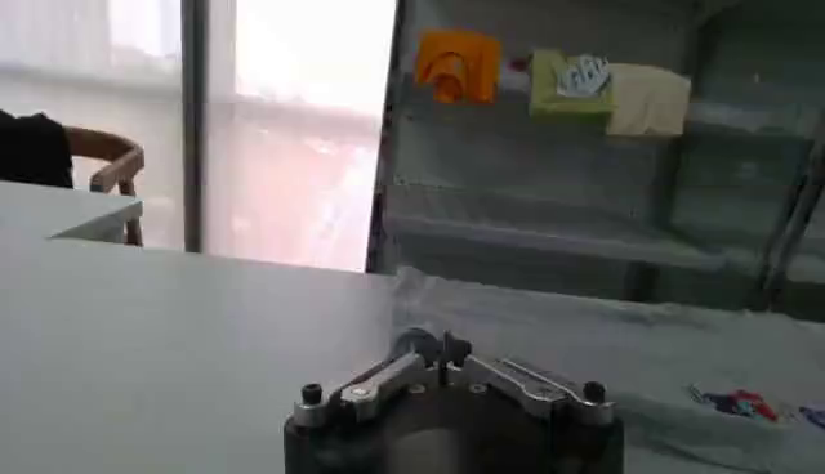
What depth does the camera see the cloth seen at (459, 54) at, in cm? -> 90.1 centimeters
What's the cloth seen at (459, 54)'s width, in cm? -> 18.0 centimeters
